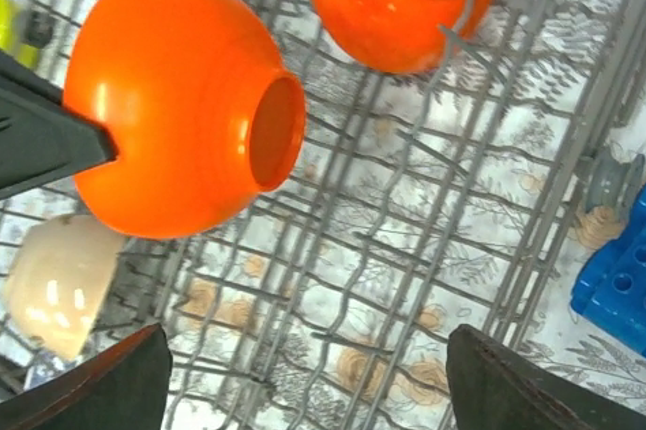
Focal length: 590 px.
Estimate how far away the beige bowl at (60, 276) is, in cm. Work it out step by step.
Actual size ≈ 7.0 cm
Opposite edges: (13, 260), (102, 298)
Apparent size = √((102 - 13)² + (298 - 260)²) = 97 px
Distance from the camera = focal length × actual size / apparent size = 590 × 7.0 / 97 = 42.6 cm
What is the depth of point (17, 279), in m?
0.410
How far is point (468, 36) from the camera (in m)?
0.343
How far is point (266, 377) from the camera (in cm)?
41.5
